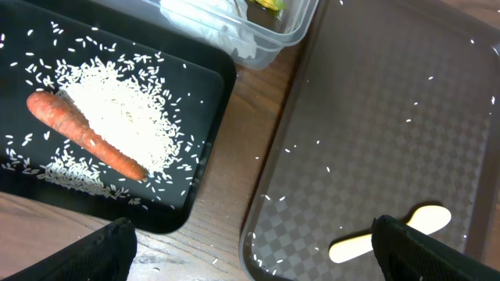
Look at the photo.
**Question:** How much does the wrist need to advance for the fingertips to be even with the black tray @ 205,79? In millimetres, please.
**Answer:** 217 millimetres

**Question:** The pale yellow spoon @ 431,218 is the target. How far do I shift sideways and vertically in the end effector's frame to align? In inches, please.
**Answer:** Right: 8.8 inches and down: 6.0 inches

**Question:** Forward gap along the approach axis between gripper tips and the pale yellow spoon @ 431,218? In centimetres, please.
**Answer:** 16.7 centimetres

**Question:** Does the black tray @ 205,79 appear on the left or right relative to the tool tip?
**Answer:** Left

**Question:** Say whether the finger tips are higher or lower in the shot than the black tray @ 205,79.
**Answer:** Lower

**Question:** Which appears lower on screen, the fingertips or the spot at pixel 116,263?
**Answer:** The spot at pixel 116,263

